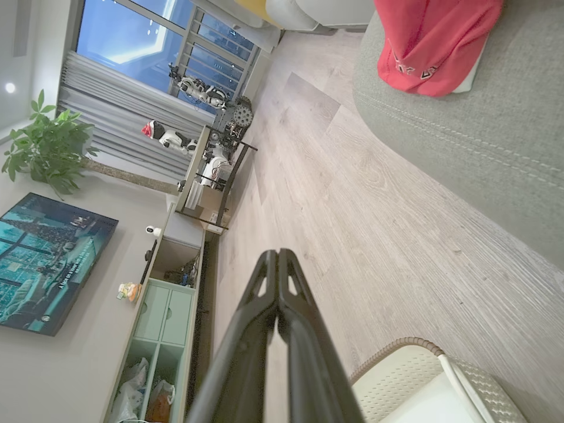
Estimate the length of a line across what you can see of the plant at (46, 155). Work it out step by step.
Actual size ≈ 68.1 cm
Opposite edges: (32, 179), (73, 113)
Size in the image = √((73 − 32)² + (179 − 113)²) = 78 px
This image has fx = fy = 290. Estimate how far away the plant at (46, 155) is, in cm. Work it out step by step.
Depth = focal length × actual size ÷ size in the image = 290 × 68.1 ÷ 78 = 253.2 cm
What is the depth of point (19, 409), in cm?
135.1
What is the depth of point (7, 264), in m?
1.82
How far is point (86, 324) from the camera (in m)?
1.81
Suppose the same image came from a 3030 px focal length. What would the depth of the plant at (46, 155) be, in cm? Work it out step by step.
Depth = focal length × actual size ÷ size in the image = 3030 × 68.1 ÷ 78 = 2645.4 cm
